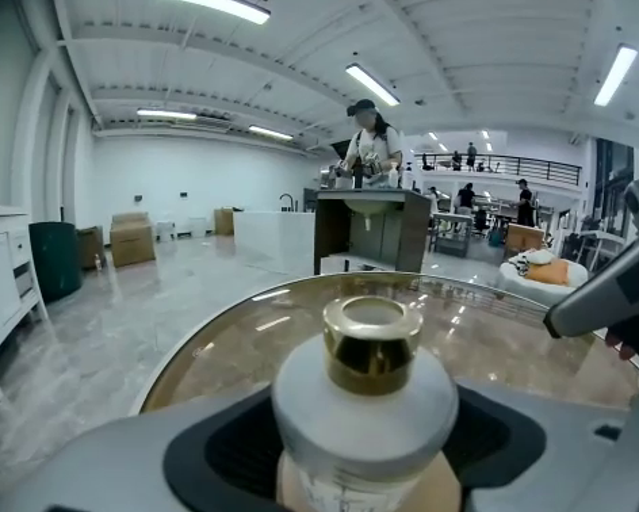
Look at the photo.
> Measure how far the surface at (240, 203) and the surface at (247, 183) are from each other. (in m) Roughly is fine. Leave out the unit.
0.6
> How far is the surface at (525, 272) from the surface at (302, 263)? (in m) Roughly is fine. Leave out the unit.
2.3
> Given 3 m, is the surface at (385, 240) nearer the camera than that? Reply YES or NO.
YES
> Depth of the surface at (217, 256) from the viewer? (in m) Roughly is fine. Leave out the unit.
2.7
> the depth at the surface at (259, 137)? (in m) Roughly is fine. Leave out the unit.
5.2
